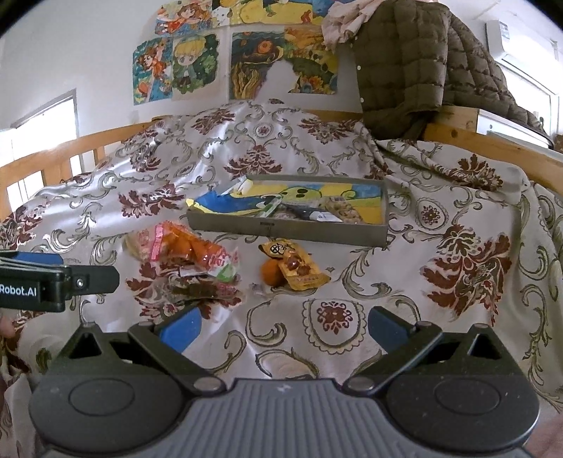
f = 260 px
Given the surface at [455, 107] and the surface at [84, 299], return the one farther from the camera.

The surface at [455, 107]

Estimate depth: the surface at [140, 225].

~426 millimetres

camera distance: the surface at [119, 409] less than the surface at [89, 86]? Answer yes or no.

Yes

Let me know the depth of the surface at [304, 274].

~328 millimetres

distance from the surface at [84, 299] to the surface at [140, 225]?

~231 millimetres

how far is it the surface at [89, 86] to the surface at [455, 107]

~1798 millimetres

